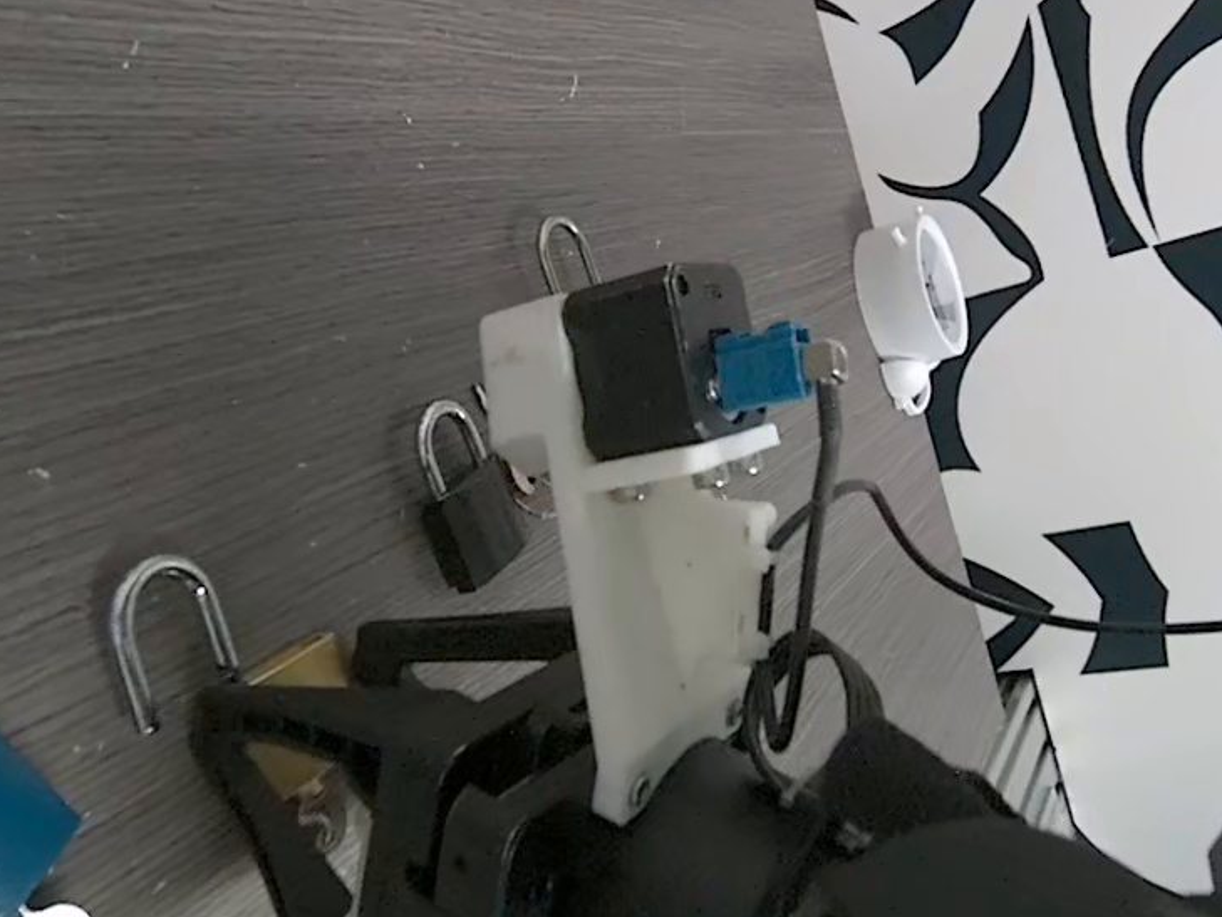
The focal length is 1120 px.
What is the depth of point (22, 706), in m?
0.22
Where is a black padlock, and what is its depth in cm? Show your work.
Location: (471, 517)
Edges: (425, 411), (497, 575)
Size in the image = sqrt((497 - 425)^2 + (575 - 411)^2) = 179 px
True size: about 5.1 cm
Depth = focal length * true size / size in the image = 1120 * 5.1 / 179 = 31.9 cm
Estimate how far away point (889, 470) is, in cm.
67.2
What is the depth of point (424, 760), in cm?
19.7
